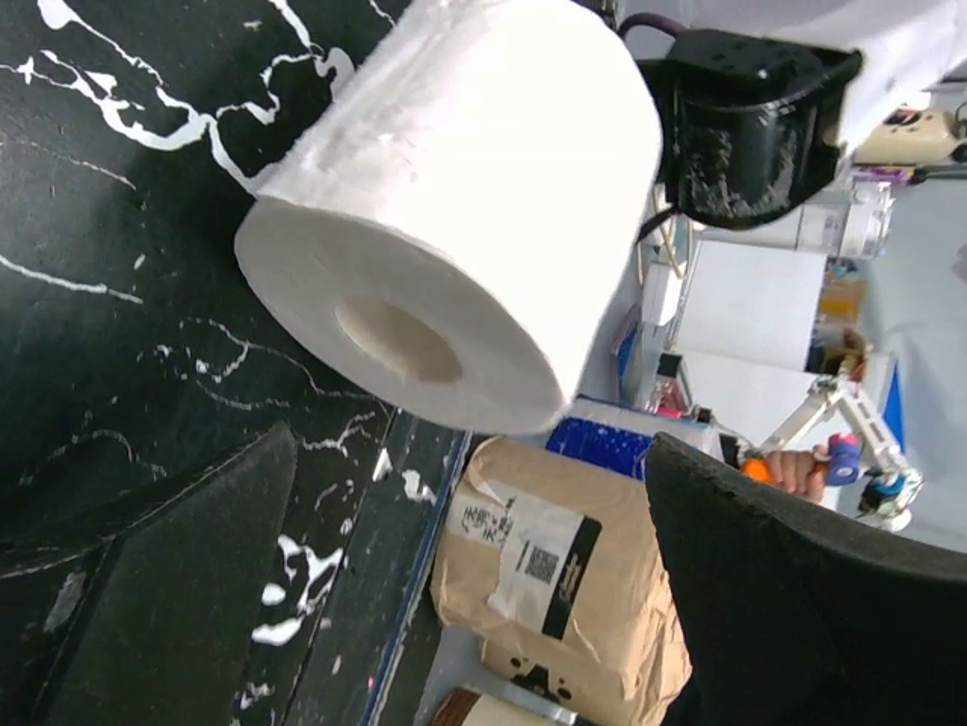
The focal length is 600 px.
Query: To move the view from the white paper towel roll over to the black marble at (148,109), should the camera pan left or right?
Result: Left.
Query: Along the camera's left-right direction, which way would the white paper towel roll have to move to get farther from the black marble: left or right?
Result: Right.
